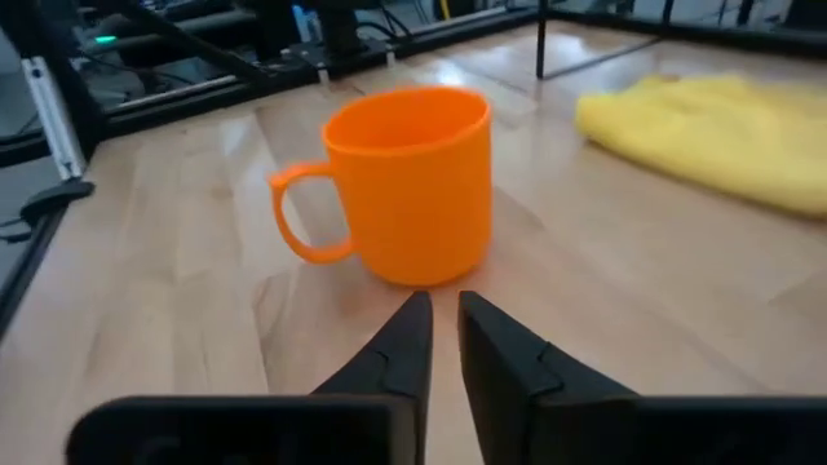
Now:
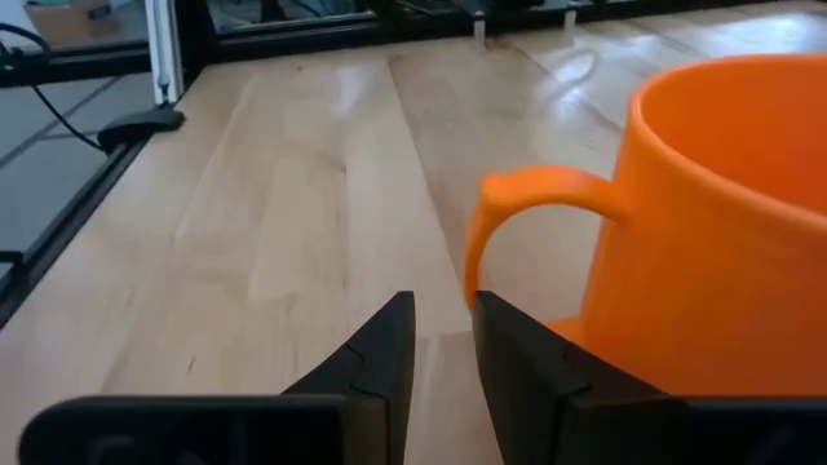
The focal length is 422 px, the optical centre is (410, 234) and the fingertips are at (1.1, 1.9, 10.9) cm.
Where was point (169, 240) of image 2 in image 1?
[109, 266]
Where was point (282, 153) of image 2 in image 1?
[182, 196]
